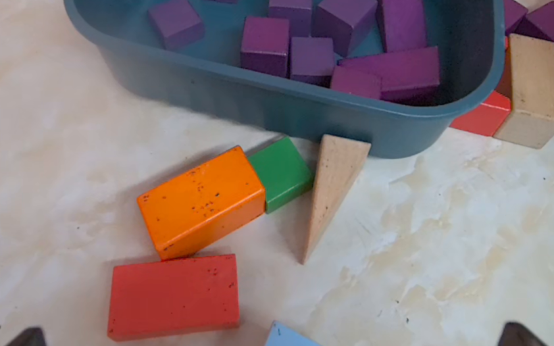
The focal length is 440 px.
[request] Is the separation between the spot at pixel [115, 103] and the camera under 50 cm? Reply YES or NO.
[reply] YES
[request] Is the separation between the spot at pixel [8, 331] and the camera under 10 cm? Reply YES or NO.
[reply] NO
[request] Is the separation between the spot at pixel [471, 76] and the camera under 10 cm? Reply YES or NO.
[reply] NO
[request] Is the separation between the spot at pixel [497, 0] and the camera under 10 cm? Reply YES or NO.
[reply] NO
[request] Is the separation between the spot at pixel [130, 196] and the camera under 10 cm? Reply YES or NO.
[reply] NO
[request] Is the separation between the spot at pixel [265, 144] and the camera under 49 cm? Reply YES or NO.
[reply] YES
